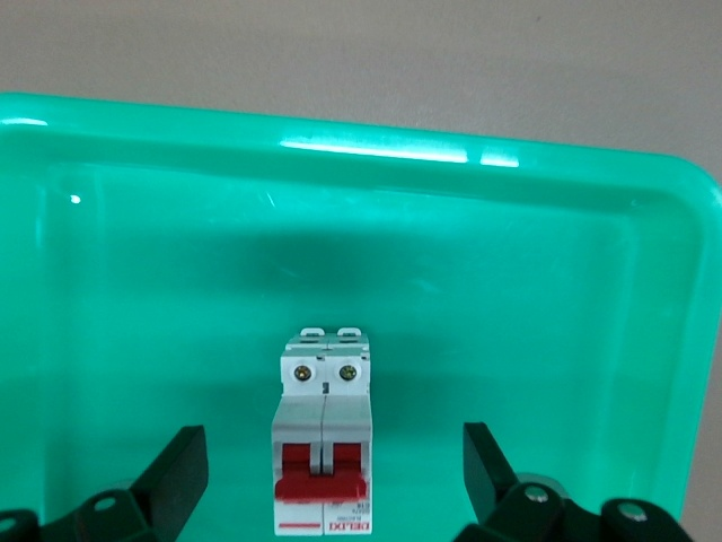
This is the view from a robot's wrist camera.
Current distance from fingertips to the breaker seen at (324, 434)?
About 12 millimeters
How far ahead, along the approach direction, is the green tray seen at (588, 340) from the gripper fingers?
About 55 millimeters
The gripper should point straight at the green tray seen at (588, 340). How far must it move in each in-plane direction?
124 millimeters right; 19 millimeters up
